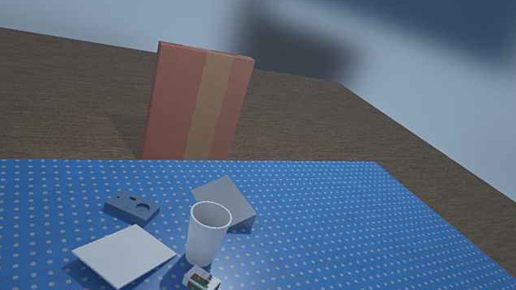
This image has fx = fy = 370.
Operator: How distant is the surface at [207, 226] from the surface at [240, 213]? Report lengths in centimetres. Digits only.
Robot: 21
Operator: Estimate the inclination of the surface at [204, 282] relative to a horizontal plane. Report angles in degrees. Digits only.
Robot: 1
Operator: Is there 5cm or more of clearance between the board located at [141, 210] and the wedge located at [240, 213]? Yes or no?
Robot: Yes
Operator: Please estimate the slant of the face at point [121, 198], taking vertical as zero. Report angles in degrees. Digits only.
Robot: 89
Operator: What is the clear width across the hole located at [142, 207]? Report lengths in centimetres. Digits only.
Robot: 3
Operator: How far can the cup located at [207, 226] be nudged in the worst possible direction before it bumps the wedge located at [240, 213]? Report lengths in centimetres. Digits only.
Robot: 6
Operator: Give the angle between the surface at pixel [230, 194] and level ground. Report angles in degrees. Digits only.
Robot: 24
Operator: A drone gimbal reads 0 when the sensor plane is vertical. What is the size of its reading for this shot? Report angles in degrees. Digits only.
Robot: 25
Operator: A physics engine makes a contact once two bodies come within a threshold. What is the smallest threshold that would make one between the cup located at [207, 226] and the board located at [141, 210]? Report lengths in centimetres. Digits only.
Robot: 10
